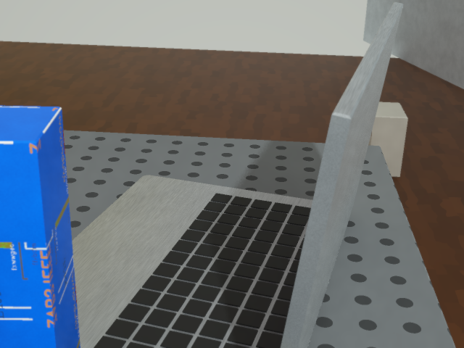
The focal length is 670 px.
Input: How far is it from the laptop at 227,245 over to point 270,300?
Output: around 8.2 centimetres
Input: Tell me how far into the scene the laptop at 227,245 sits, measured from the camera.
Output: around 53.4 centimetres
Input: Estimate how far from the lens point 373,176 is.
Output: around 70.3 centimetres
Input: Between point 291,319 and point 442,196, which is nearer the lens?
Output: point 291,319
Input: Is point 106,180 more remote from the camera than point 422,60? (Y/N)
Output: N
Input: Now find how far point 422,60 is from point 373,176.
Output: around 401.0 centimetres
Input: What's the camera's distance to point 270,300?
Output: around 46.5 centimetres
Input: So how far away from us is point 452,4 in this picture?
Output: around 409.8 centimetres
